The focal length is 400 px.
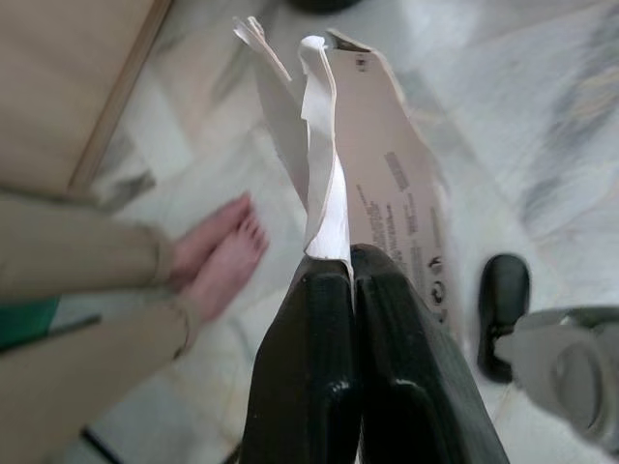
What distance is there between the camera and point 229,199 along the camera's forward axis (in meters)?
0.757

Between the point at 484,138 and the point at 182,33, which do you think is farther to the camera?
the point at 182,33

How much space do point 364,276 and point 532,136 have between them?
645 millimetres

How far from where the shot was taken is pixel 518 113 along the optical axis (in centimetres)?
61.0

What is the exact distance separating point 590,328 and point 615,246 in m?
0.354

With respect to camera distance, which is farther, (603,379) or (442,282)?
(603,379)

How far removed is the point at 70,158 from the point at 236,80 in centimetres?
37.9

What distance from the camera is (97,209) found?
2.834 ft

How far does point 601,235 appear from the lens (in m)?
0.561

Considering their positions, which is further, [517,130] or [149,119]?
[149,119]

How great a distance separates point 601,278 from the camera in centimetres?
55.2

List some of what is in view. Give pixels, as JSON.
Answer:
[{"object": "torn paper trash", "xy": [371, 184]}]

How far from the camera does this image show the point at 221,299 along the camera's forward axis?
0.687 m

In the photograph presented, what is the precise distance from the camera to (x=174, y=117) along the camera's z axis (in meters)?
0.830

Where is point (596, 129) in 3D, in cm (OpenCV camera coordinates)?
(42.9, -15.4, 57.9)

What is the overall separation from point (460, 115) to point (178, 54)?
1.998ft

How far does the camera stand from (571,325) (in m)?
0.315

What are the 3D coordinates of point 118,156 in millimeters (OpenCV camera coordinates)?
(-425, -166, 856)
